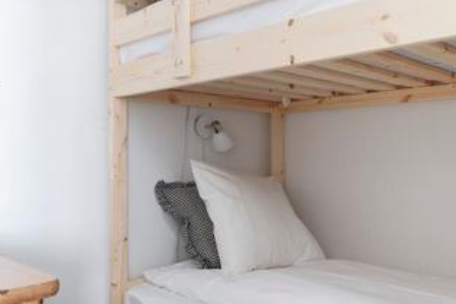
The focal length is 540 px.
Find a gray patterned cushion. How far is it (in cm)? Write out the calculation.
Position in the image: (190, 220)
Edges: (170, 183), (216, 268)
Apparent span = √((216 − 170)² + (268 − 183)²) = 97 px
True span ≈ 38.1 cm
Distance = focal length × true span / apparent span = 540 × 38.1 / 97 = 212.1 cm
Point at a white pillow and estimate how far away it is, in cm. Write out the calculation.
Position in the image: (252, 222)
Edges: (190, 164), (298, 262)
Apparent span = √((298 − 190)² + (262 − 164)²) = 146 px
True span ≈ 54.9 cm
Distance = focal length × true span / apparent span = 540 × 54.9 / 146 = 203.1 cm
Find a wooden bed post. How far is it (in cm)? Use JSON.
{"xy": [119, 225], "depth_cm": 198.5}
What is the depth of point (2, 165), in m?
1.779
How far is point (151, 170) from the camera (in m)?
2.211
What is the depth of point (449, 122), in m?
2.109
